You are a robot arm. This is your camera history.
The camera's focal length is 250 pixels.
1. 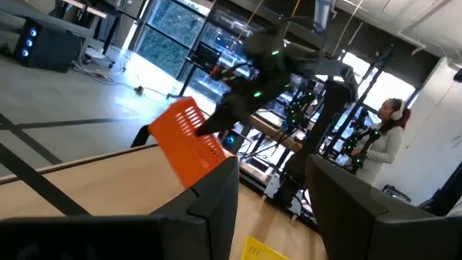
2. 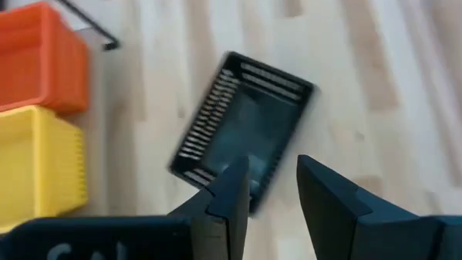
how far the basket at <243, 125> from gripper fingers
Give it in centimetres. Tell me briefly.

Distance from the fingertips to the basket at <243, 125>: 22.2cm.

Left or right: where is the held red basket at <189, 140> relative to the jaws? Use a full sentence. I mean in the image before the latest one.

To line up with the held red basket at <189, 140>, the gripper must shift left.

